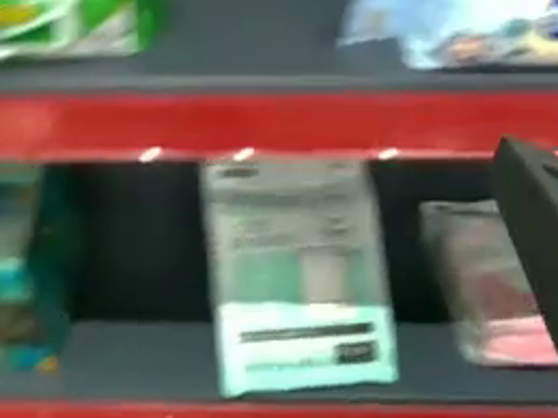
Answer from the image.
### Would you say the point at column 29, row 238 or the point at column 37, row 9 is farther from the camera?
point at column 29, row 238

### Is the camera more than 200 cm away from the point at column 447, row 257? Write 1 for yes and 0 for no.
0

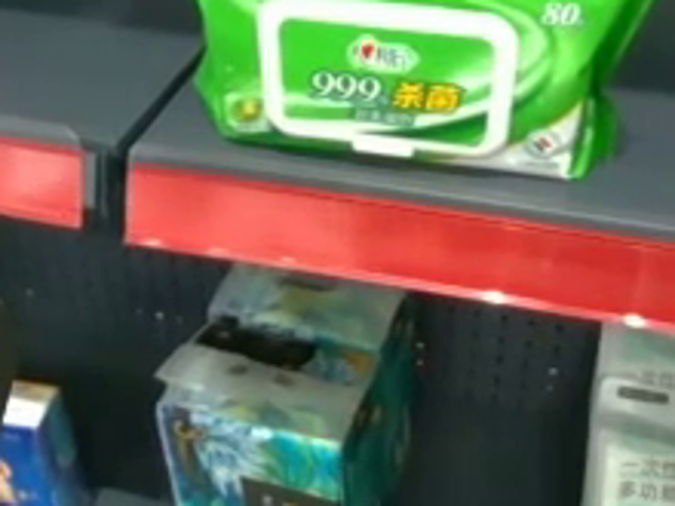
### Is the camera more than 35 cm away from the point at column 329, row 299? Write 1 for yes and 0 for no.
1

